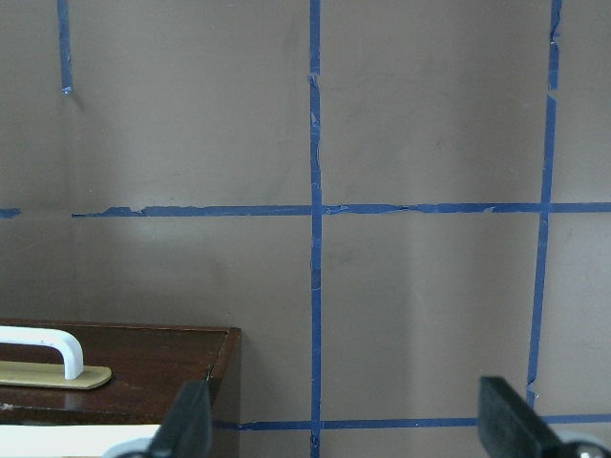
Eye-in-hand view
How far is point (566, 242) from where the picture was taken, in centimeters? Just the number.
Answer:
46.5
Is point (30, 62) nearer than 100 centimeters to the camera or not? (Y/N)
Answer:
Y
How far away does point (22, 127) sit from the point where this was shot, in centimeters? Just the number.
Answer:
43.7
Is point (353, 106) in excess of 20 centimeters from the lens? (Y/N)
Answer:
Y
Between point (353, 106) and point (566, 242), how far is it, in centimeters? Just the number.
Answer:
26.7
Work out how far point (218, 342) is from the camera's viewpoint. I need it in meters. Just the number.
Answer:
0.433
